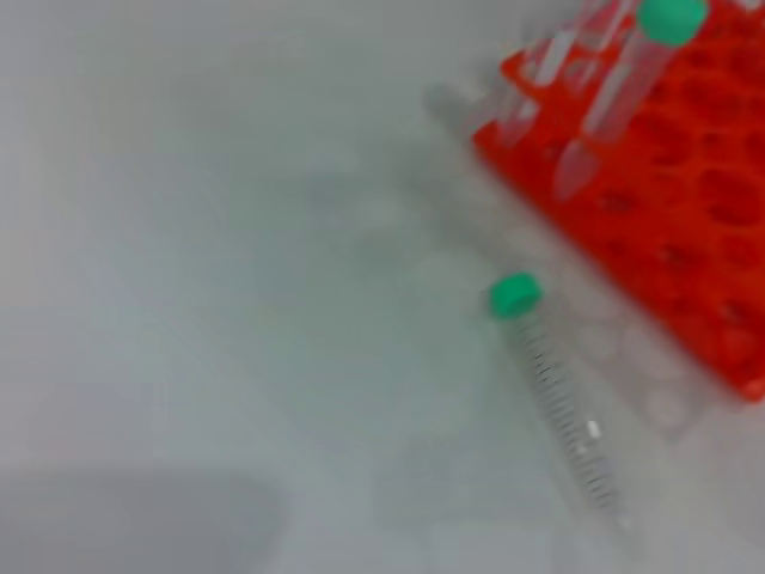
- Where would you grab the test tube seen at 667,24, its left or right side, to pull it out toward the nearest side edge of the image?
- right
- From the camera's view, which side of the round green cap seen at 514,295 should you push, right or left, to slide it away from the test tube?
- right
